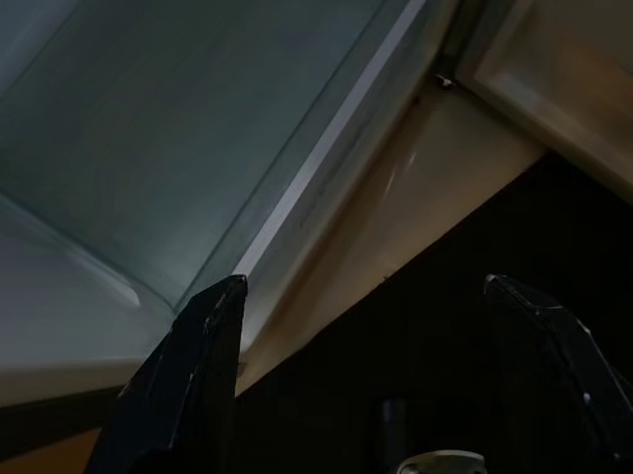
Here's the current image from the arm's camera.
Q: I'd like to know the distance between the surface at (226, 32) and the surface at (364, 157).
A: about 22.0 cm
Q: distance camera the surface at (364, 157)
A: about 61.1 cm
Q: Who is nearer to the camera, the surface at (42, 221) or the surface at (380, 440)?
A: the surface at (42, 221)
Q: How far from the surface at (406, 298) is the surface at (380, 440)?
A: about 17.3 cm
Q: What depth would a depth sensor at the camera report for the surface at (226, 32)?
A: about 46.9 cm
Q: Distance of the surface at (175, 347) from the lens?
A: about 7.9 cm
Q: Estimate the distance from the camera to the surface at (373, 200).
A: about 67.1 cm
